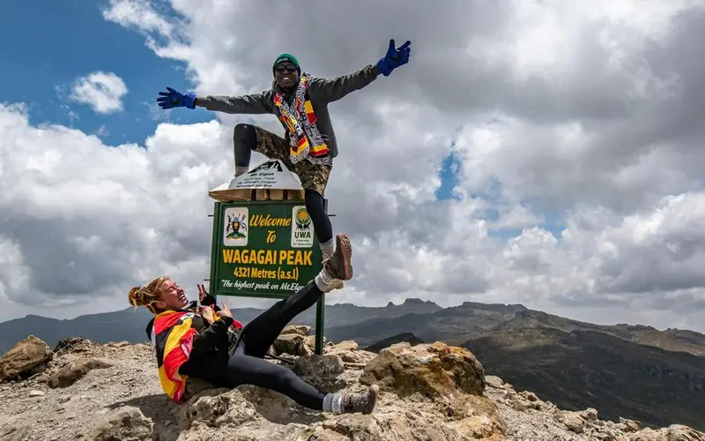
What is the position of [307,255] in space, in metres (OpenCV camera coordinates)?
(-0.80, 0.62, 8.77)

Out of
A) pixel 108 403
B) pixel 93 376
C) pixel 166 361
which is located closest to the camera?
pixel 166 361

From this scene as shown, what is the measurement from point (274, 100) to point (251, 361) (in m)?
4.30

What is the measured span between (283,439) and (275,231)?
4721 mm

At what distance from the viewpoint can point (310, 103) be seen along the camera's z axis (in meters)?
7.82

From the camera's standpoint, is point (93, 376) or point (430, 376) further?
point (93, 376)

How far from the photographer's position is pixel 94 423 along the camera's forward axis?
5.90 metres

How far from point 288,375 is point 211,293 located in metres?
4.42

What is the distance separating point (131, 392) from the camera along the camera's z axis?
289 inches

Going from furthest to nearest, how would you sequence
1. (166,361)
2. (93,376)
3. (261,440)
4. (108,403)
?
(93,376)
(108,403)
(166,361)
(261,440)

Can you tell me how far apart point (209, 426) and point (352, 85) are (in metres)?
5.00

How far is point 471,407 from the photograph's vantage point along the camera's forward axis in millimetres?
6172

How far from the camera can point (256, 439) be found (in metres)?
4.91

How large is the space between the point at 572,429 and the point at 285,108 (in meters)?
6.73

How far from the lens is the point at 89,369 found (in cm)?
860

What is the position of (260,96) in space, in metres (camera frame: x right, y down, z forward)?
(-1.58, -2.13, 8.52)

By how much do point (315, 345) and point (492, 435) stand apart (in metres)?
4.31

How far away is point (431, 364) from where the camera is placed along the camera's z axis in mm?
6320

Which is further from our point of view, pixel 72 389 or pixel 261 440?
pixel 72 389

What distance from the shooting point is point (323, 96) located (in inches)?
306

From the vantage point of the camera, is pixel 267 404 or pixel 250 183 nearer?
pixel 267 404

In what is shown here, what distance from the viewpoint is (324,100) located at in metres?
7.85

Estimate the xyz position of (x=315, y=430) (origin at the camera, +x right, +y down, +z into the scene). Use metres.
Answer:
(-0.34, 1.94, 4.58)
